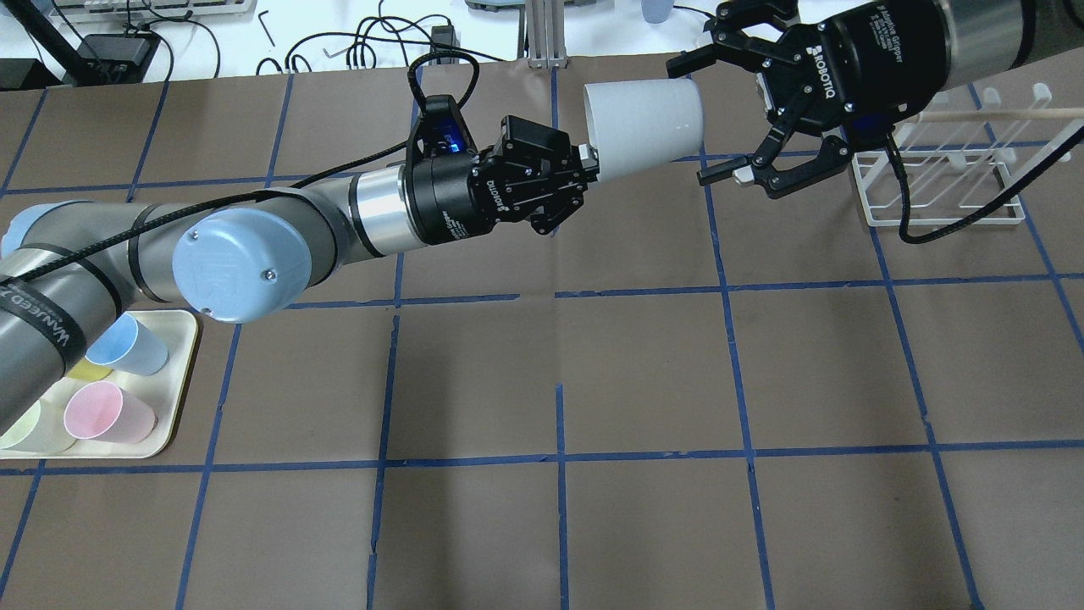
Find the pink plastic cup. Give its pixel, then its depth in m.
(96, 409), 0.805 m
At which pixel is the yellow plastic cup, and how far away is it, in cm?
(84, 369), 83.7 cm
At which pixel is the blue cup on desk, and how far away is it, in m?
(654, 11), 1.180 m
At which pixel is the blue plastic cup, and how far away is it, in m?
(130, 347), 0.806 m
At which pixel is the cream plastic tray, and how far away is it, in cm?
(164, 390), 85.1 cm
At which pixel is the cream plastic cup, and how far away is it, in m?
(46, 431), 0.778 m
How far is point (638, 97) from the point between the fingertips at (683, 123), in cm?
4.5
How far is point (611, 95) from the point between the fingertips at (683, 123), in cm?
6.4
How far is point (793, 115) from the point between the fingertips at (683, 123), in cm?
8.0
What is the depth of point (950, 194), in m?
0.907
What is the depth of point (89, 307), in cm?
39.9
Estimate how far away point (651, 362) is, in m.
0.834
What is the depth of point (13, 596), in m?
0.748
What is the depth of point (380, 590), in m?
0.731
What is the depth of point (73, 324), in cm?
38.7
